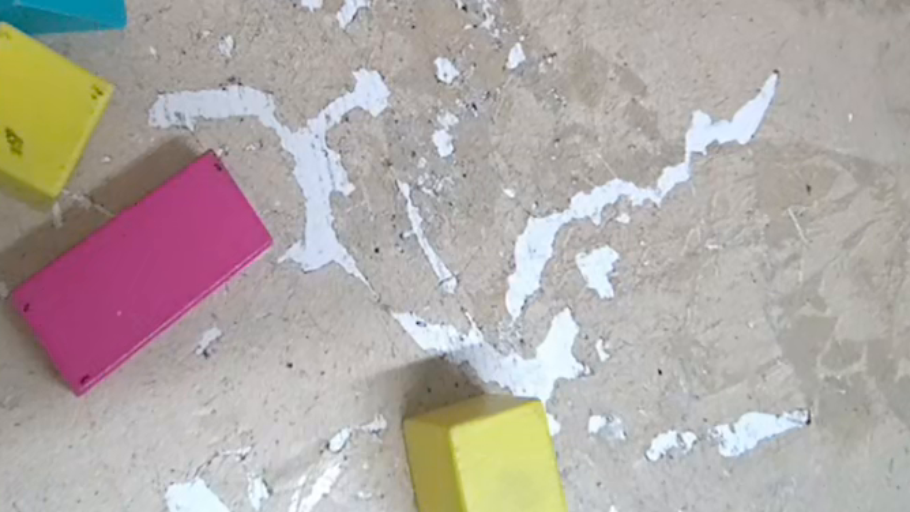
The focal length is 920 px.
Judging by the image, how wide do you think the magenta block at pixel <131, 279> is? No need to be exact.
3 centimetres.
How much does the magenta block at pixel <131, 279> measure along its longest side? No need to be exact.
6 centimetres.
Find the distance between the magenta block at pixel <131, 279> and the camera. No need to be exact.
23 centimetres.
